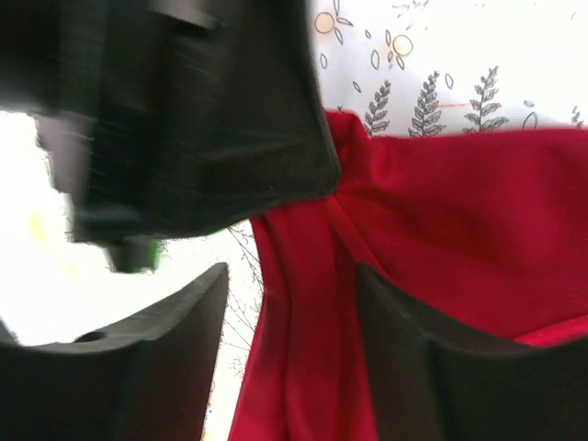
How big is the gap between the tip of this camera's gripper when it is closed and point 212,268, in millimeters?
33

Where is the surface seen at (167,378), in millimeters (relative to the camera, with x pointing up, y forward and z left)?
(-34, 79, 28)

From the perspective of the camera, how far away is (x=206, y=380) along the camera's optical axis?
0.368ft

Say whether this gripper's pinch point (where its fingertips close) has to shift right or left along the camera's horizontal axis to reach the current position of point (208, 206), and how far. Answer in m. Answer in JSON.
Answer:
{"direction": "left", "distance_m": 0.021}

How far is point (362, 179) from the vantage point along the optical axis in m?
0.141

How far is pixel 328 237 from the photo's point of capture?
0.512 ft

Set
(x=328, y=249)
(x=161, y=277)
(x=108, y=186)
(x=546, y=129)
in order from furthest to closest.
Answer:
(x=161, y=277) → (x=328, y=249) → (x=546, y=129) → (x=108, y=186)

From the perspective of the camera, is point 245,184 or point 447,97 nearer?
point 245,184

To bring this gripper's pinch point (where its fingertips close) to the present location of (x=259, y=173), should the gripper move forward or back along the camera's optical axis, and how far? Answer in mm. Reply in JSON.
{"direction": "back", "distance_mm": 42}

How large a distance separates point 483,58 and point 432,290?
8.8cm

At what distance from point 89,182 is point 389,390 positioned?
8.7 centimetres

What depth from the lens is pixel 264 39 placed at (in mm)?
86

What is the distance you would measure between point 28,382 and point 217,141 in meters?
0.063

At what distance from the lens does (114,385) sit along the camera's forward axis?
0.056m

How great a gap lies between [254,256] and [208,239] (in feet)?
0.098

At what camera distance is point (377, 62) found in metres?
0.141

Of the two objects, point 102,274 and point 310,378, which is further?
point 102,274

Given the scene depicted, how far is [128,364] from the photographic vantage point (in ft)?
0.200

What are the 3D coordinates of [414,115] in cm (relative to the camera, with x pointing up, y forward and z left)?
(4.2, 13.9, -4.7)

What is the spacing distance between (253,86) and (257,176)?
1.03 inches

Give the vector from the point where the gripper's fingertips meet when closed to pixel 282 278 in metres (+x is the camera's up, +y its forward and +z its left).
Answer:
(-0.005, 0.013, 0.004)

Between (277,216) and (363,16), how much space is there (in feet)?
0.283

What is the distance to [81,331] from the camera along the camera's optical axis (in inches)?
10.50

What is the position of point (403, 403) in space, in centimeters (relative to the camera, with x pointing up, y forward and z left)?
(-4.2, 8.4, -2.6)

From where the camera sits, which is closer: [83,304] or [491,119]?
[491,119]

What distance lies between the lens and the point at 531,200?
125 millimetres

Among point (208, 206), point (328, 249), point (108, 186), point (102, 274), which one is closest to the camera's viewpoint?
point (108, 186)
